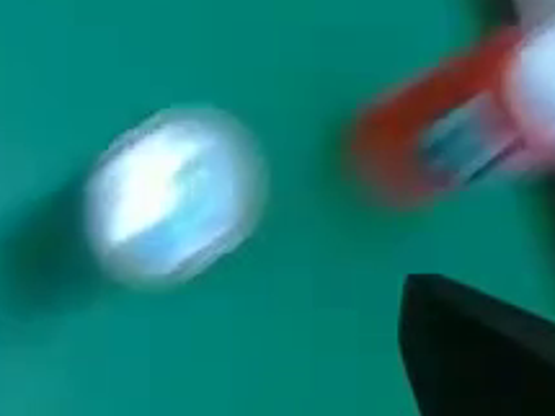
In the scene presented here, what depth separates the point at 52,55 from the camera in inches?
16.02

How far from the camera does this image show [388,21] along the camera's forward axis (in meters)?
0.522

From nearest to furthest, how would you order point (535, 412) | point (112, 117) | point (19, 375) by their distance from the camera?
point (535, 412)
point (19, 375)
point (112, 117)

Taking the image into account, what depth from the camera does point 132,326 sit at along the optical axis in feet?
1.303

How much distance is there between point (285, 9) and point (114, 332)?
0.213 m

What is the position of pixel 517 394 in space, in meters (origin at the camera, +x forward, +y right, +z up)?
(0.091, 0.023, -0.018)

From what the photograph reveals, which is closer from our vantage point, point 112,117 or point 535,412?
point 535,412

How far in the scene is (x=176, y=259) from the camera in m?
0.272

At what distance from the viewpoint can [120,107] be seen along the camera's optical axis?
42.0cm

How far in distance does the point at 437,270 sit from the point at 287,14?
16.4 cm

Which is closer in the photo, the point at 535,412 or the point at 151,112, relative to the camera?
the point at 535,412

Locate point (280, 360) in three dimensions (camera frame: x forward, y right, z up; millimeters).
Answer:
(433, -1, -76)

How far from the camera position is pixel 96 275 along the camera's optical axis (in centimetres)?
39.3

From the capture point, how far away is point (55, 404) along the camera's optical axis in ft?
1.207

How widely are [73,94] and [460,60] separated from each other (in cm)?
18.7

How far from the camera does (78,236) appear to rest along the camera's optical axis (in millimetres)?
392

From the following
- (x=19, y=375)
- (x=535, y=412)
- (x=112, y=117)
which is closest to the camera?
(x=535, y=412)

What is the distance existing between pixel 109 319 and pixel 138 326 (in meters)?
0.015

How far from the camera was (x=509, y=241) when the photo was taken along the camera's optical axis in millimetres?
522

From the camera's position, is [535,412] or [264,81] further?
[264,81]

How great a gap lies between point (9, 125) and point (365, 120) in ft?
0.668

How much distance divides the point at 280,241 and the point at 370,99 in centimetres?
10.8

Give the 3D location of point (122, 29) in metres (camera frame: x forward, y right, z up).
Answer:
(0.432, -0.081, 0.094)
